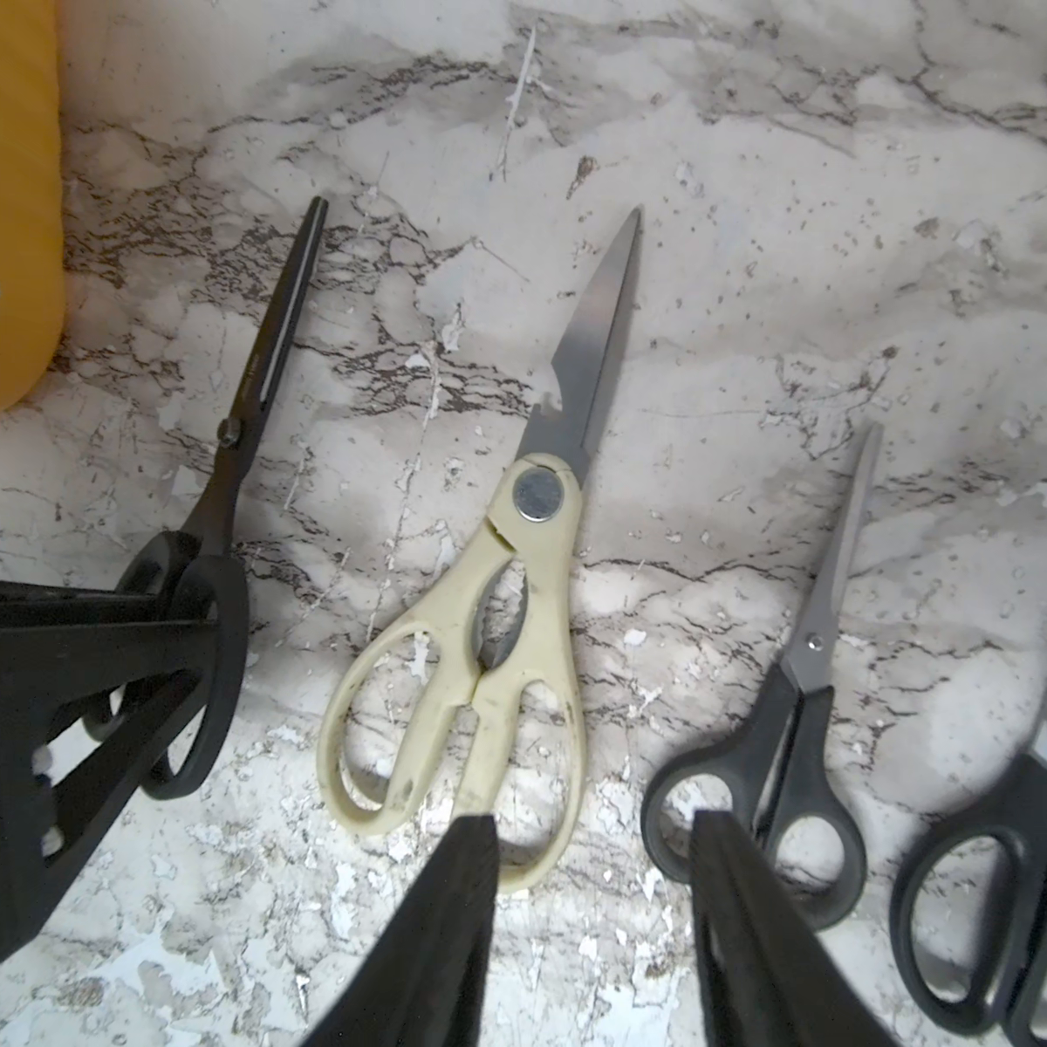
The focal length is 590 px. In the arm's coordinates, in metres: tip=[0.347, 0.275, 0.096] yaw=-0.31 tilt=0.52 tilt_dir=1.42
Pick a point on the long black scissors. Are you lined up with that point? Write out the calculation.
Long black scissors: at (768, 761)
Spot straight below the gripper: (606, 710)
Offset right in the picture ≈ 0.046 m
Offset up in the picture ≈ -0.009 m
Picture right, in the arm's axes = (cos(yaw), sin(yaw)) = (cos(-0.31), sin(-0.31)) = (0.952, -0.305)
Picture up, in the arm's axes = (-sin(yaw), cos(yaw)) = (0.305, 0.952)
Move = offset right · picture right + offset up · picture up = 0.046 · (0.952, -0.305) + (-0.009) · (0.305, 0.952) = (0.041, -0.023) m
Target = tip + move = (0.347, 0.275) + (0.041, -0.023) = (0.388, 0.252) m
Length of the move = √(0.041² + (-0.023)²) = 0.047 m
Lined up (within 0.02 m)? 0.047 ≥ 0.02, so no
